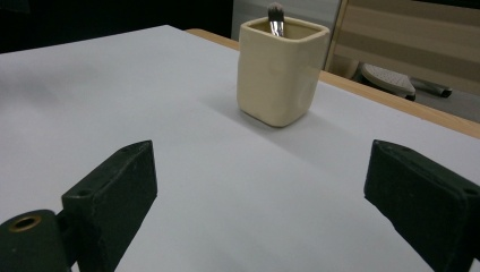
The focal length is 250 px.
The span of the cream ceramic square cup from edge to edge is 9.2 cm.
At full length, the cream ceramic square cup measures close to 13.4 cm.
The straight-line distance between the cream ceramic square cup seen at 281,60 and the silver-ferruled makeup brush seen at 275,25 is 7.7 cm.
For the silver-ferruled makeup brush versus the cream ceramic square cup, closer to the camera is the cream ceramic square cup.
